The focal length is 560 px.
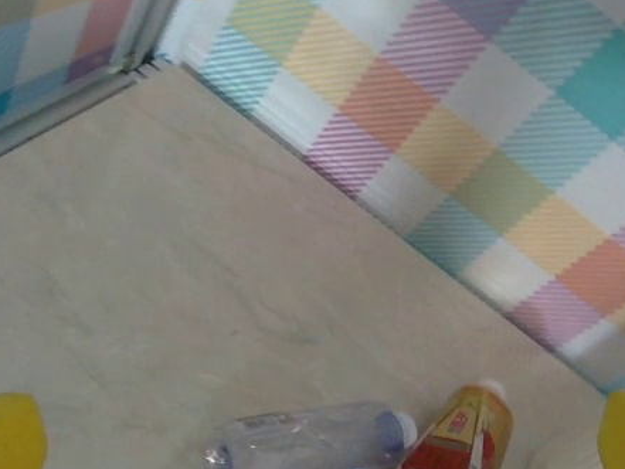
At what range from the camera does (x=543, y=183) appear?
649 mm

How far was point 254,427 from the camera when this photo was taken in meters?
0.390

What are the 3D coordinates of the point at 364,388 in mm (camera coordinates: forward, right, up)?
(536, 50, -147)

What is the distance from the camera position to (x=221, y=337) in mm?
484

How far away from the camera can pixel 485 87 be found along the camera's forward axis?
0.611 metres

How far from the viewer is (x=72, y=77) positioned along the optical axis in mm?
643

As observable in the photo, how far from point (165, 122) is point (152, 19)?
0.506 feet

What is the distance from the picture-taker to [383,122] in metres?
0.671

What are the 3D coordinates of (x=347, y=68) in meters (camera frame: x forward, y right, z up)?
(0.650, 0.042, 0.196)

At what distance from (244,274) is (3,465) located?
0.459 m

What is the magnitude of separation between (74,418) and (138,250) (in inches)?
6.22

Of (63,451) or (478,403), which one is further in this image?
(478,403)

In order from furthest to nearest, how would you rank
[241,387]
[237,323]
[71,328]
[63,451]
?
1. [237,323]
2. [241,387]
3. [71,328]
4. [63,451]

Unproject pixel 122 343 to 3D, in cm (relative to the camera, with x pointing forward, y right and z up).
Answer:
(43.3, -14.6, -8.4)

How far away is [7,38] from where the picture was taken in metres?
0.485

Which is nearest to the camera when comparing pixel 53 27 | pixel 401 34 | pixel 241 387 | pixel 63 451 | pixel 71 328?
pixel 63 451

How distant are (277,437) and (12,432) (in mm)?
328

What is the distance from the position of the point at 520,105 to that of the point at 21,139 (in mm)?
514

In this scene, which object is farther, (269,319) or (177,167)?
(177,167)

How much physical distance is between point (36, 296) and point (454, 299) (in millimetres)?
480

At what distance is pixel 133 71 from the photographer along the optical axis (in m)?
0.680

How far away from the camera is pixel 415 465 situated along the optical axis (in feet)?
1.462

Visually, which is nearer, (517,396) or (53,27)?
(53,27)
